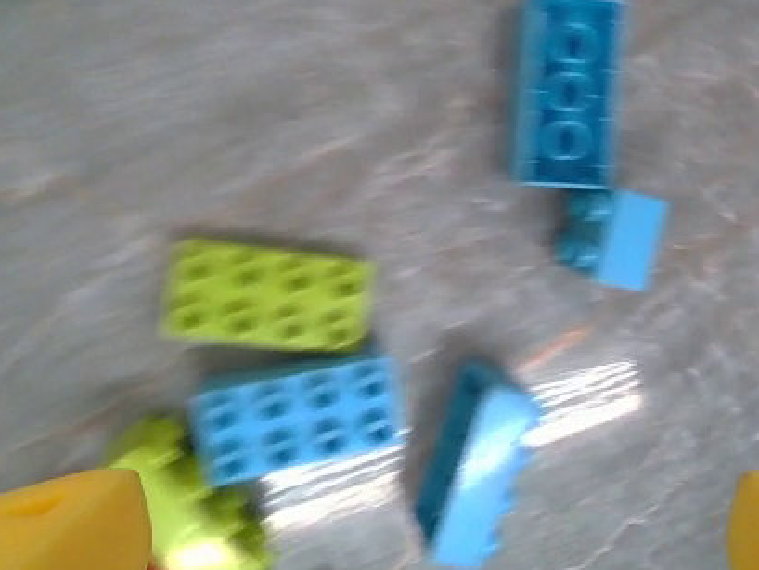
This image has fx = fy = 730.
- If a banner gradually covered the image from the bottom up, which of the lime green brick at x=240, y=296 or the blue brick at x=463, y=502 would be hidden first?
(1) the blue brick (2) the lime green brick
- (1)
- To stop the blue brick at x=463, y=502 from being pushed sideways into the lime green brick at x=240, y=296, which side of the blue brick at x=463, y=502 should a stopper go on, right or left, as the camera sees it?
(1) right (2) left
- (2)
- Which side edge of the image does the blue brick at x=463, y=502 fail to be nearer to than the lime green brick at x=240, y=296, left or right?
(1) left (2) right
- (1)
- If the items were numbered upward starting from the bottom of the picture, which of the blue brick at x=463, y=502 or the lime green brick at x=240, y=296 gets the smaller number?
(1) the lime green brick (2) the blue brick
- (2)
